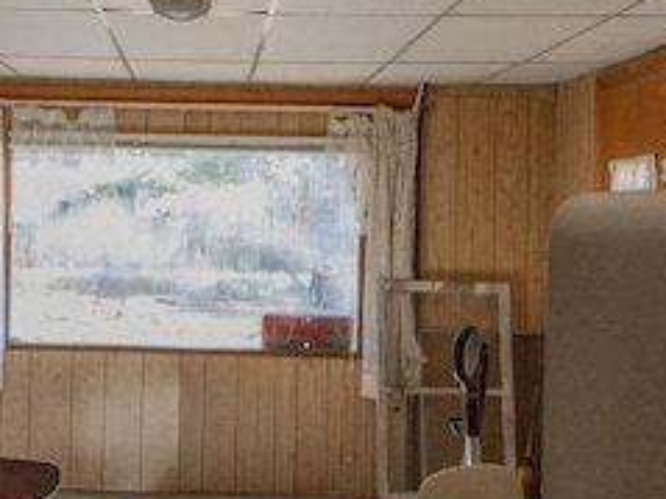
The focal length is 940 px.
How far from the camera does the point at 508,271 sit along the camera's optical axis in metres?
5.46

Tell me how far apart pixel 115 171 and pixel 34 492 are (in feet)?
9.65

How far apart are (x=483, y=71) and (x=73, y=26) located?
218cm

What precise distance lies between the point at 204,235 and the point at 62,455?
1472 mm

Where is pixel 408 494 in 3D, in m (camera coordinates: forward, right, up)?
(5.25, 0.38, -1.31)

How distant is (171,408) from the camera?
5262 mm

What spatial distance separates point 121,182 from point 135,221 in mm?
239

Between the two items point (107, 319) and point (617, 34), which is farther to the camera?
point (107, 319)

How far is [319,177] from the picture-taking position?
5.44 meters

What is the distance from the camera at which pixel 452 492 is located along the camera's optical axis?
2.77 metres

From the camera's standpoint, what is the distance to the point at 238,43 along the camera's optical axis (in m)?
4.03

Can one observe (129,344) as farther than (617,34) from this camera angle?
Yes

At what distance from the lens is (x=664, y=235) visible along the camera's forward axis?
5.19 feet

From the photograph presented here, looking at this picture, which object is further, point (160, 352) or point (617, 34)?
point (160, 352)

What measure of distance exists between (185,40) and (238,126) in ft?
4.49

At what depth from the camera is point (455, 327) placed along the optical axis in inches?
212

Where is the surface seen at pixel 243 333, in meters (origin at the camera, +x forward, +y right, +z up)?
(5.39, -0.52, -0.47)

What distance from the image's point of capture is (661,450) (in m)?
1.57

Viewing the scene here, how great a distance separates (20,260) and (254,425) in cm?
163

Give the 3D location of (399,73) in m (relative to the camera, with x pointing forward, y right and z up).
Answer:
(4.93, 0.33, 0.91)

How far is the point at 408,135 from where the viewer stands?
531 centimetres
